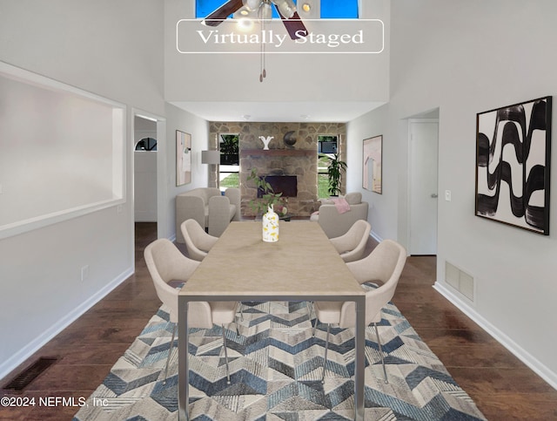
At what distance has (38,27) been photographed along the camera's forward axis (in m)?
2.60

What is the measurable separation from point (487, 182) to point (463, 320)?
120 centimetres

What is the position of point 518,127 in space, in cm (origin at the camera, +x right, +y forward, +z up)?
(166, 255, 57)

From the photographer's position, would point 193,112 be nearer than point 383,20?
No

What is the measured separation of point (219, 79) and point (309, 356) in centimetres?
437

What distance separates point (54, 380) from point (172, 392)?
30.5 inches

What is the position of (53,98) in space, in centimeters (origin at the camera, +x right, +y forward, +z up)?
(-278, 454, 139)

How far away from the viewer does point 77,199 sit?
16.8 feet

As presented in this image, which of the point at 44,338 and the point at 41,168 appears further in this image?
the point at 41,168

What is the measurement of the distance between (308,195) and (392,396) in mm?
7409

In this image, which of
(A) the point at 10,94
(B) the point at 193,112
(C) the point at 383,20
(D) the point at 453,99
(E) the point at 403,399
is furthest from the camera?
(B) the point at 193,112

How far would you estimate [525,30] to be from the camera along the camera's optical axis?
250cm

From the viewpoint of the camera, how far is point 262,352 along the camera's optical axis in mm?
2559

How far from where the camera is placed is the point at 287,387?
2.15 metres

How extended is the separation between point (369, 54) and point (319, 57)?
74 cm

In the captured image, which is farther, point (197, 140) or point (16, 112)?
point (197, 140)

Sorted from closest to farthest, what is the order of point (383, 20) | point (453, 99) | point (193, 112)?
point (453, 99) < point (383, 20) < point (193, 112)

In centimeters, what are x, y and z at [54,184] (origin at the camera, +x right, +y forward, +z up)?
(-301, 493, 35)

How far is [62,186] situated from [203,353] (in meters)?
3.67

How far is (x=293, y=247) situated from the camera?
262cm

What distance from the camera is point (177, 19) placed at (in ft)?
17.9

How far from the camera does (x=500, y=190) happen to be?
277 centimetres

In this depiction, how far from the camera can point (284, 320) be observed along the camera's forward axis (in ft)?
10.2
